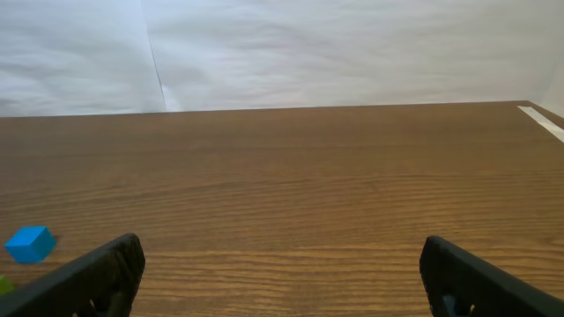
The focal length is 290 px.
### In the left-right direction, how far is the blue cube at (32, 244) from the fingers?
0.263 meters to the left

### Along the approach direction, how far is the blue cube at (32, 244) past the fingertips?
Approximately 0.144 meters

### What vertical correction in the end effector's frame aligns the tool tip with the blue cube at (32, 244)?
0.144 meters down

